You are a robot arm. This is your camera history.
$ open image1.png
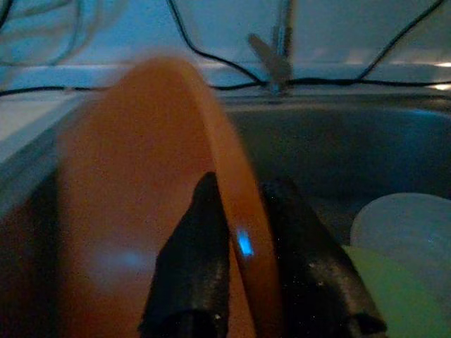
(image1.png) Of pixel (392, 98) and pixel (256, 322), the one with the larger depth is pixel (392, 98).
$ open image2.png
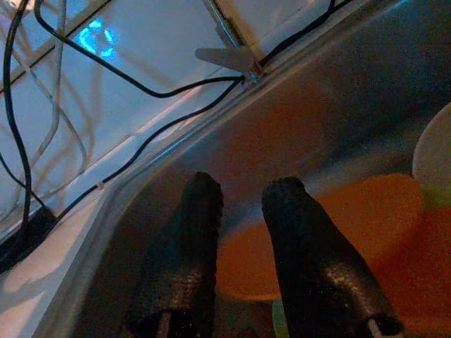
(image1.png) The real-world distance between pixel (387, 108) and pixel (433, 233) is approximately 14.7 centimetres.
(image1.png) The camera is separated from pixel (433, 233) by 28.5 centimetres.
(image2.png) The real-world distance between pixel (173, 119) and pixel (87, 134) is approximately 13.7 centimetres.
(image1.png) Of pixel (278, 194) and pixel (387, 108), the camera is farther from pixel (387, 108).
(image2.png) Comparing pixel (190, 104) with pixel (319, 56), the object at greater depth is pixel (190, 104).
